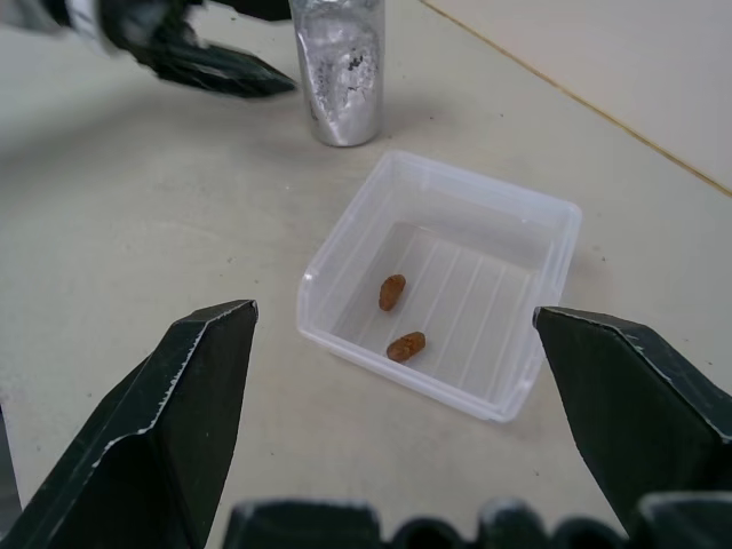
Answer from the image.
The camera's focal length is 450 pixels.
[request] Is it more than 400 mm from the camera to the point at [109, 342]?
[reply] nope
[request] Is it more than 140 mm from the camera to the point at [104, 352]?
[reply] yep
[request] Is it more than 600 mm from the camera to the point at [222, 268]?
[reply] nope
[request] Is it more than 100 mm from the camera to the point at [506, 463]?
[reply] yep
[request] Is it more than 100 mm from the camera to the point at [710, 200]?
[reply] yep
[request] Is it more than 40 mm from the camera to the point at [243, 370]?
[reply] yep
